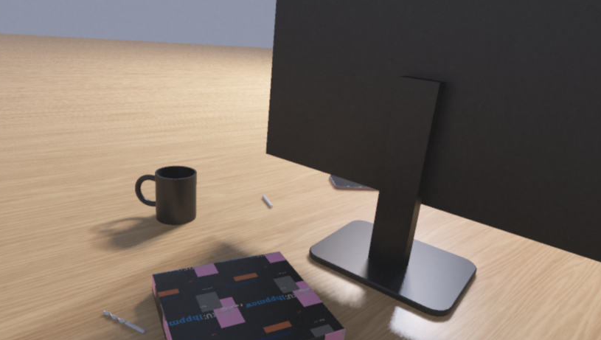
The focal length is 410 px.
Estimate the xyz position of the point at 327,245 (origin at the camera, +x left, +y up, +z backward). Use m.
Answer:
(-0.042, -0.119, -0.642)

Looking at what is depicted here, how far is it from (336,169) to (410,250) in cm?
16.6

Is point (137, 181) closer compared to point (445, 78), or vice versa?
point (445, 78)

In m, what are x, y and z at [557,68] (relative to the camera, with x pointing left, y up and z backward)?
(-0.282, 0.111, -0.450)

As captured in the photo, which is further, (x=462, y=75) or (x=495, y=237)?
(x=495, y=237)

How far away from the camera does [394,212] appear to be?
22.70 inches

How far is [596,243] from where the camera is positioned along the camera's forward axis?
1.516 ft

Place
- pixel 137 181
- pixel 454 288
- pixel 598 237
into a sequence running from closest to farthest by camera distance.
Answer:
pixel 598 237 < pixel 454 288 < pixel 137 181

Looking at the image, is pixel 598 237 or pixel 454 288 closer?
pixel 598 237

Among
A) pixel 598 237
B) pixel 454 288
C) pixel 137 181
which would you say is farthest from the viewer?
pixel 137 181

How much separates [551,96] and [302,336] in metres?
0.38

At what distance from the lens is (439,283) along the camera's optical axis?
57.2 centimetres

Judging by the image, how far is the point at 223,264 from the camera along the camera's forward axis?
21.13 inches

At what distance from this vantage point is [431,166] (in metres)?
0.56

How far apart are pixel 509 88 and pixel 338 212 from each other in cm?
39.4

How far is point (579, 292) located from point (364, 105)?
420mm

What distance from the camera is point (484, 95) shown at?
19.67 inches

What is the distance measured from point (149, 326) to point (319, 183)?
1.768 feet

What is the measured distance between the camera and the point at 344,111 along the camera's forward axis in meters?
0.62

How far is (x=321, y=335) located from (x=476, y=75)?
35.5 centimetres

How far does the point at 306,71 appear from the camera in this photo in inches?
25.48

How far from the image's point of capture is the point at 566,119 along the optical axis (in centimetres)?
45.5

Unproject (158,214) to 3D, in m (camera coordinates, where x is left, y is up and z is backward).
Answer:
(0.235, -0.073, -0.682)
